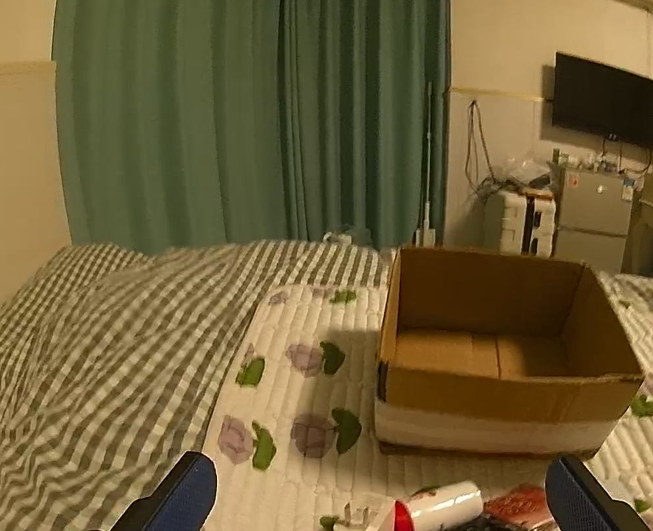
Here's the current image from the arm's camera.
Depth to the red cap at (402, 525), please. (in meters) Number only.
0.240
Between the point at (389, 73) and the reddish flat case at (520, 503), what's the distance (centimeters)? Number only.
228.3
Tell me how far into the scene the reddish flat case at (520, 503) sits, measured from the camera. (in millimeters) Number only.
247
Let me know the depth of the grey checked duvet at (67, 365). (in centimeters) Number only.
34.4
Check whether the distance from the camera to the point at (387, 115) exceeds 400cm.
No
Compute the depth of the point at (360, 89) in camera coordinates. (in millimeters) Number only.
2180
